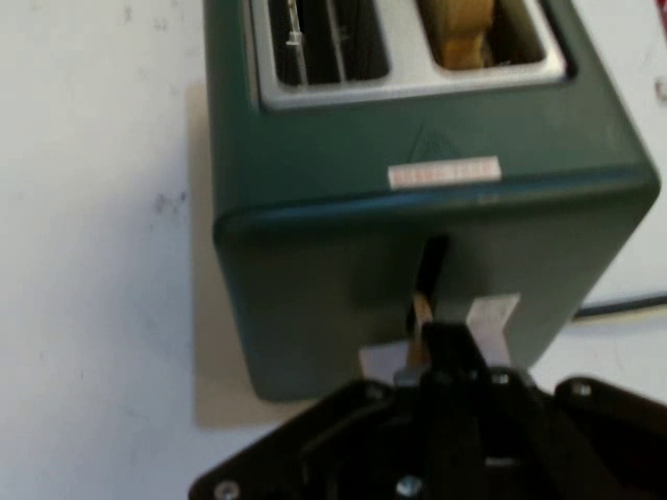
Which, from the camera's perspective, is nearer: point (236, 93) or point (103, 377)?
point (236, 93)

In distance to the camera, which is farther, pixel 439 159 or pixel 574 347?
pixel 574 347

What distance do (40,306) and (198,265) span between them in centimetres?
8.6

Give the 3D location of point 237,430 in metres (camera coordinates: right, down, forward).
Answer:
(-0.047, 0.088, 0.307)

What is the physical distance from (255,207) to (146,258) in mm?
209

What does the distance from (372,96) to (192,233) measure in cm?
20.5

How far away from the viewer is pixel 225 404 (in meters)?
0.314

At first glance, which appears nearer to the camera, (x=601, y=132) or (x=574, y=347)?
(x=601, y=132)

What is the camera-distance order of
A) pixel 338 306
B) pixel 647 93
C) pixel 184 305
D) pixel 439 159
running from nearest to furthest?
1. pixel 439 159
2. pixel 338 306
3. pixel 184 305
4. pixel 647 93

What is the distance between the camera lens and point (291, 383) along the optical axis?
10.31 inches

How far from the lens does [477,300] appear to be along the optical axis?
0.209 m

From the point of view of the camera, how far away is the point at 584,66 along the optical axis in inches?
7.52

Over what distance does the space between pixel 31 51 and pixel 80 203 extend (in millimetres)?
140

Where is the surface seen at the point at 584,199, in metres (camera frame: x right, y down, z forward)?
(0.067, -0.013, 0.170)

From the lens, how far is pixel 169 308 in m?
0.341

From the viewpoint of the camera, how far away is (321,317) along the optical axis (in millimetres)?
207

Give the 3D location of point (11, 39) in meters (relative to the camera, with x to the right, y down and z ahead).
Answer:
(-0.226, -0.148, 0.446)

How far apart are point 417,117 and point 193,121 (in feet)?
0.842

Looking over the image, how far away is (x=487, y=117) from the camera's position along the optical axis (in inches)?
7.14

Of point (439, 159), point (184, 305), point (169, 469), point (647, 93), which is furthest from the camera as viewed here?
point (647, 93)

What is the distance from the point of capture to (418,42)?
19.9cm

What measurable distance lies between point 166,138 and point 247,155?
0.800ft

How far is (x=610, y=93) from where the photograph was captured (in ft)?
0.612
